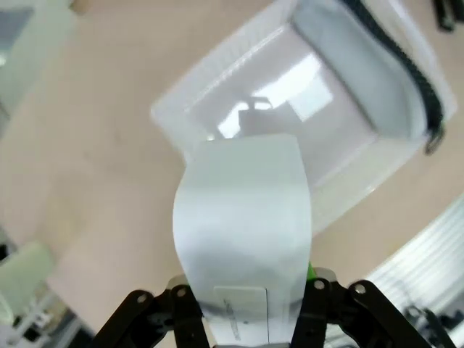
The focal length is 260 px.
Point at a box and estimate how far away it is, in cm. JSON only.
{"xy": [243, 218], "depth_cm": 7.9}
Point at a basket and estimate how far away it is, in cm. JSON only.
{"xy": [217, 101], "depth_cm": 31.9}
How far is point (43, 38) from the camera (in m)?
1.072
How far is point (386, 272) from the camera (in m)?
0.531
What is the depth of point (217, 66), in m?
0.272
